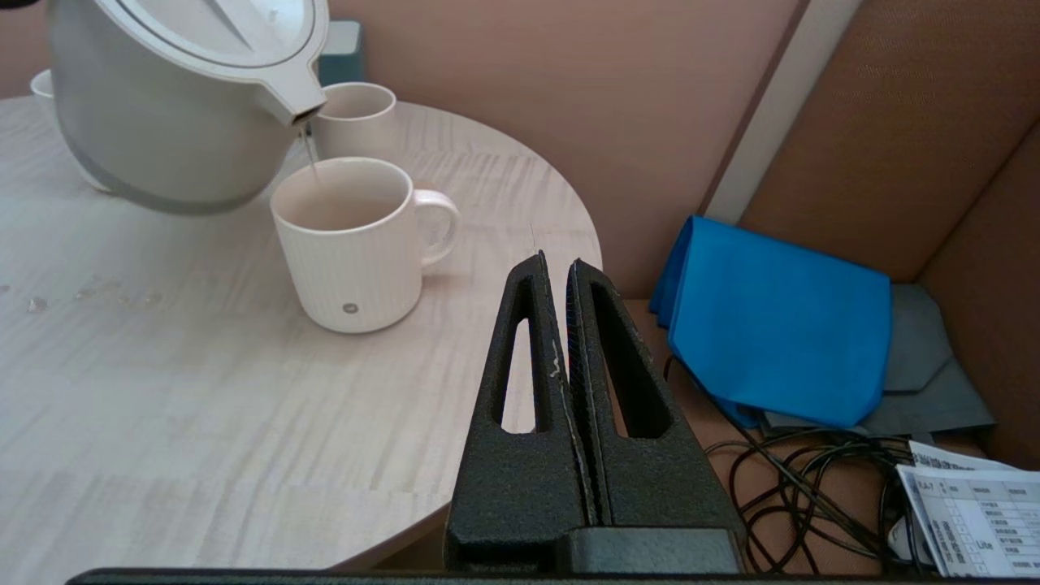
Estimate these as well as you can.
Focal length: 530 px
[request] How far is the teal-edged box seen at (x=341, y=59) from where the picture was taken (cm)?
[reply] 55.5 centimetres
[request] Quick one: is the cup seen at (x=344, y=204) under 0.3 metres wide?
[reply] yes
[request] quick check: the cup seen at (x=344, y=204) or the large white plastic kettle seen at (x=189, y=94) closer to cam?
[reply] the large white plastic kettle
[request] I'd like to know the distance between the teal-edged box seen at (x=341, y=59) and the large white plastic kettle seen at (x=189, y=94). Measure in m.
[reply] 0.325 metres
